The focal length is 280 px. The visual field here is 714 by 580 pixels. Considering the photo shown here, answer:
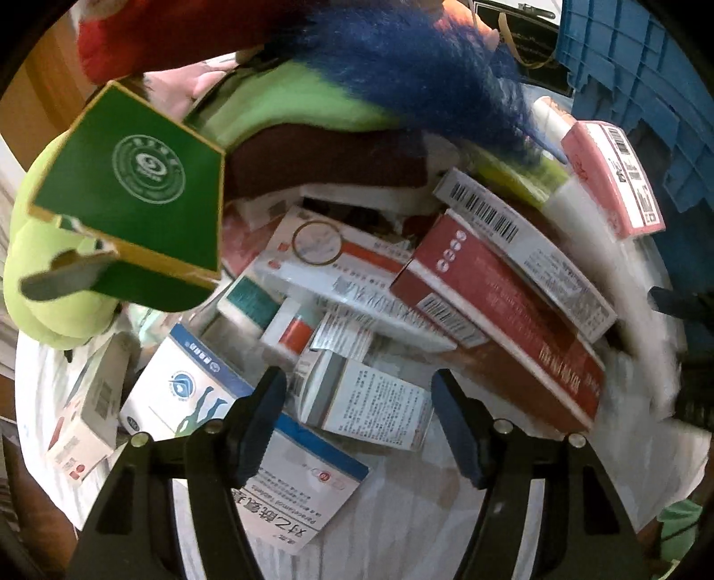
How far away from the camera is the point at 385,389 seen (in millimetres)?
119

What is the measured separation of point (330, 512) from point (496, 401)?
0.349ft

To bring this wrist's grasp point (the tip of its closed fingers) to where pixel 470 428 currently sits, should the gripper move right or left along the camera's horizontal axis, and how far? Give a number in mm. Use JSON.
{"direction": "right", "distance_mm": 36}

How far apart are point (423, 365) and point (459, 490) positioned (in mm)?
73

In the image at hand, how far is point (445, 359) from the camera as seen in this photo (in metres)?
0.140

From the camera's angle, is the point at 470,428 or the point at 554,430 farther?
the point at 554,430

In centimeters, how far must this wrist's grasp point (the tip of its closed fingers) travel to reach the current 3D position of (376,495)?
6.7

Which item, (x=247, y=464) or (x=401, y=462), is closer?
(x=247, y=464)

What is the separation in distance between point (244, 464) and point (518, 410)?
0.138 meters

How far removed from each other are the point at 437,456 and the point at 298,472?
7.1 cm

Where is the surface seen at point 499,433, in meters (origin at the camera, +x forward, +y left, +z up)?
(0.068, -0.044, -0.040)

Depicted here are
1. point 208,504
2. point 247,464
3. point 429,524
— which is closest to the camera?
point 208,504

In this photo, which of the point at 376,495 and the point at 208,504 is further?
the point at 376,495

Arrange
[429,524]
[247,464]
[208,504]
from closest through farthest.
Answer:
[208,504] < [247,464] < [429,524]

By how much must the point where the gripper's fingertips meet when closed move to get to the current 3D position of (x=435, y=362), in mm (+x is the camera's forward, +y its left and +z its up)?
(10, -43, 1)

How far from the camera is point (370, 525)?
4.18 inches

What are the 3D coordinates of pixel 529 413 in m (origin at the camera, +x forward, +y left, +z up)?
(0.123, -0.098, -0.064)

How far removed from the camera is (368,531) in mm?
104

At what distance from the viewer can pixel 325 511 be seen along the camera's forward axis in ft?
0.358

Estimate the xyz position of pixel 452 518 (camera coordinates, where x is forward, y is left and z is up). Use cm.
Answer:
(10.3, -5.1, -11.4)

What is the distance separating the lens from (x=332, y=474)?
0.117 meters

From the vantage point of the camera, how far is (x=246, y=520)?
10.4 centimetres

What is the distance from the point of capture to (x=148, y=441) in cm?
6.0

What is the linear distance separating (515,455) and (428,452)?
7.4cm

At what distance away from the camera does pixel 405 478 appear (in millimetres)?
117
